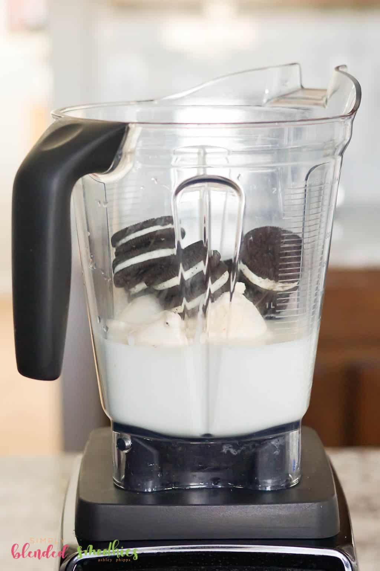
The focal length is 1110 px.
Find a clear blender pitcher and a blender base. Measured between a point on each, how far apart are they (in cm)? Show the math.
Clear blender pitcher: at (189, 269), depth ~ 72.5 cm
Blender base: at (205, 505), depth ~ 73.9 cm
Gap in the image plane ~ 15.6 cm
Depth gap = 73.9 - 72.5 = 1.4 cm
Total distance = sqrt(gap in the image plane**2 + depth gap**2) = sqrt(15.6**2 + 1.4**2) = 15.7 cm
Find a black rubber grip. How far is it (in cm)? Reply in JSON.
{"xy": [51, 235], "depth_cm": 69.3}
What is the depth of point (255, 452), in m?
0.757
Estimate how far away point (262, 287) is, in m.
0.734
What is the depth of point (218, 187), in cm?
71.7
